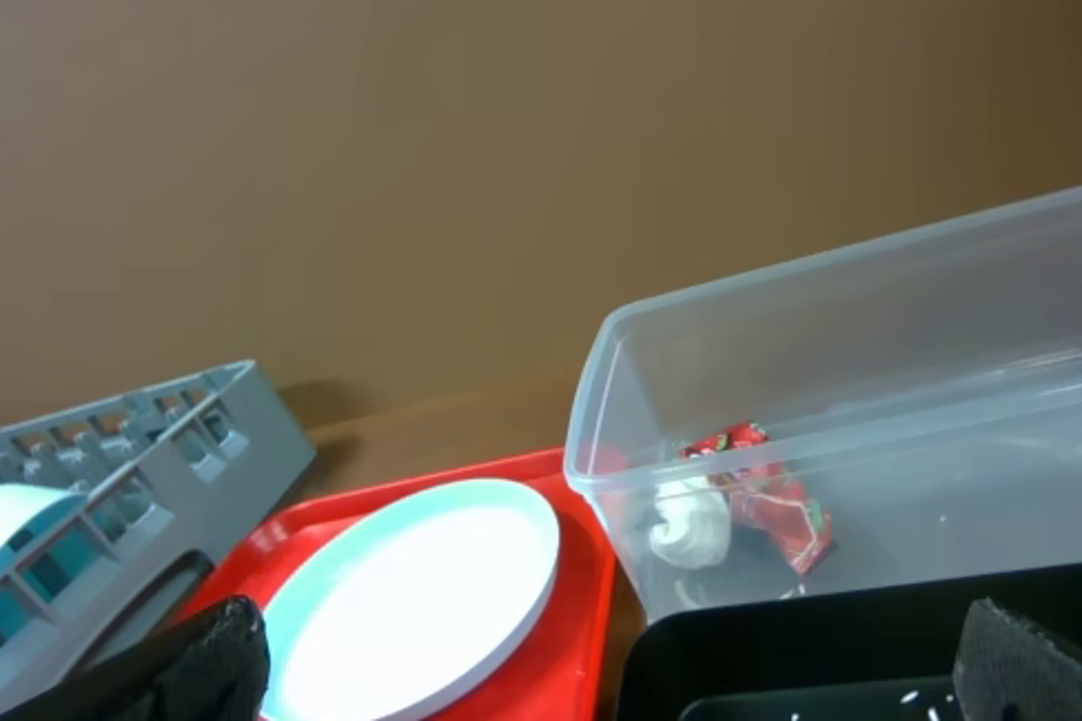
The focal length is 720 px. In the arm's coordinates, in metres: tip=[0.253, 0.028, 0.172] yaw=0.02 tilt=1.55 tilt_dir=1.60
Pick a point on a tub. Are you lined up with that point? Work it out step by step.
Tub: at (952, 349)
Where the gripper would land if lowered vertically: below the image
Error right in the image: about 0.157 m
Error up in the image: about 0.315 m
Image right, in the arm's axes = (cos(yaw), sin(yaw)) = (cos(0.02), sin(0.02)) = (1.000, 0.020)
Image up, in the arm's axes = (-sin(yaw), cos(yaw)) = (-0.020, 1.000)
Move = error right * image right + error up * image up = 0.157 * (1.000, 0.020) + 0.315 * (-0.020, 1.000) = (0.151, 0.318) m
Target = tip + move = (0.253, 0.028) + (0.151, 0.318) = (0.404, 0.346) m
Length of the move = sqrt(0.151^2 + 0.318^2) = 0.352 m
Lined up (within 0.02 m)? 0.352 >= 0.02, so no
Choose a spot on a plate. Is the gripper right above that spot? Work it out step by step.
Plate: at (409, 604)
Where the gripper would land if lowered vertically: below the image
Error right in the image: about -0.182 m
Error up in the image: about 0.242 m
Image right, in the arm's axes = (cos(yaw), sin(yaw)) = (cos(0.02), sin(0.02)) = (1.000, 0.020)
Image up, in the arm's axes = (-sin(yaw), cos(yaw)) = (-0.020, 1.000)
Move = error right * image right + error up * image up = -0.182 * (1.000, 0.020) + 0.242 * (-0.020, 1.000) = (-0.187, 0.238) m
Target = tip + move = (0.253, 0.028) + (-0.187, 0.238) = (0.066, 0.266) m
Length of the move = sqrt((-0.187)^2 + 0.238^2) = 0.303 m
Lined up (within 0.02 m)? 0.303 >= 0.02, so no
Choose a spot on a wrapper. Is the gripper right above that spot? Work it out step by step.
Wrapper: at (763, 504)
Where the gripper would land if lowered vertically: below the image
Error right in the image: about 0.025 m
Error up in the image: about 0.161 m
Image right, in the arm's axes = (cos(yaw), sin(yaw)) = (cos(0.02), sin(0.02)) = (1.000, 0.020)
Image up, in the arm's axes = (-sin(yaw), cos(yaw)) = (-0.020, 1.000)
Move = error right * image right + error up * image up = 0.025 * (1.000, 0.020) + 0.161 * (-0.020, 1.000) = (0.022, 0.162) m
Target = tip + move = (0.253, 0.028) + (0.022, 0.162) = (0.275, 0.190) m
Length of the move = sqrt(0.022^2 + 0.162^2) = 0.163 m
Lined up (within 0.02 m)? 0.163 >= 0.02, so no
